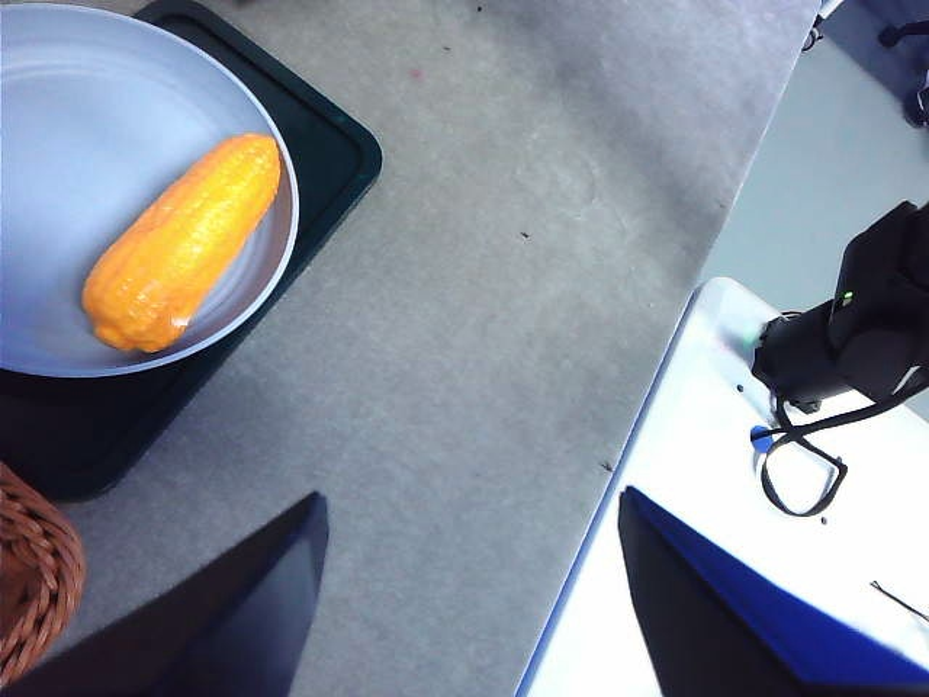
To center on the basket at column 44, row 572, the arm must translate left.
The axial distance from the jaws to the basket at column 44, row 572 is 4 inches.
